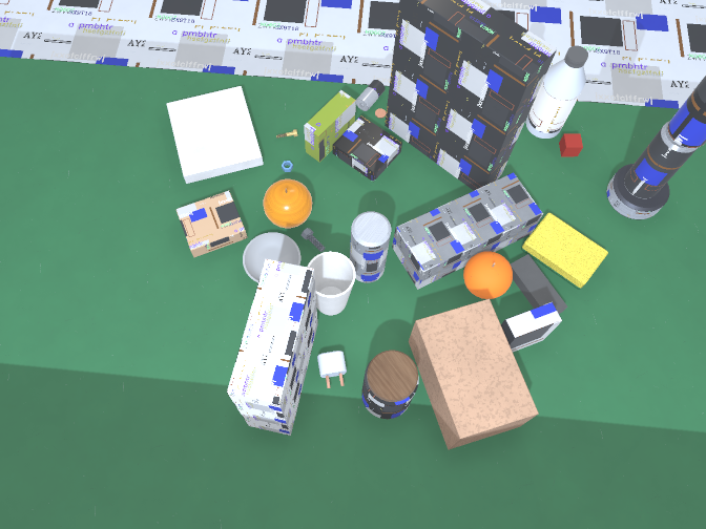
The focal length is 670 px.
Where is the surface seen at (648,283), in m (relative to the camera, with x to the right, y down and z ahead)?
(0.439, 0.029, 1.006)

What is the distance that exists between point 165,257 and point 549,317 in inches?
22.10

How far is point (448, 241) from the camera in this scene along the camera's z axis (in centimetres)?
94.9

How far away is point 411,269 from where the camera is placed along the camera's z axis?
976mm

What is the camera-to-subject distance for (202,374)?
3.059 ft

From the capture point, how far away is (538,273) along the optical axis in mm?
984

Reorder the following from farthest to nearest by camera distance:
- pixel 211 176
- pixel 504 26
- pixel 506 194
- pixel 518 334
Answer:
pixel 211 176 > pixel 506 194 > pixel 518 334 > pixel 504 26

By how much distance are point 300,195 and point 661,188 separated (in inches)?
20.97

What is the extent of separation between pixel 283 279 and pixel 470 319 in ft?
0.861

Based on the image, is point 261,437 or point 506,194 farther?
point 506,194

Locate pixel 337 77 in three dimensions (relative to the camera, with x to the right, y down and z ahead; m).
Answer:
(-0.046, -0.563, 2.000)

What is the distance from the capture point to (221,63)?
2011 mm

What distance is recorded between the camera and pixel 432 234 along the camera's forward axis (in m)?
0.953

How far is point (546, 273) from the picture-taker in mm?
1009

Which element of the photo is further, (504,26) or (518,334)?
(518,334)

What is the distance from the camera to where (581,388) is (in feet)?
3.083

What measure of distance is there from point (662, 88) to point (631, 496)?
4.930 feet

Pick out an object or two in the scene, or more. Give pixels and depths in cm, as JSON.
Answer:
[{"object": "box", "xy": [275, 347], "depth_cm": 73.6}, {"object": "cup", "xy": [332, 281], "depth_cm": 97.3}, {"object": "jar", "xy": [390, 384], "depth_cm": 81.6}]
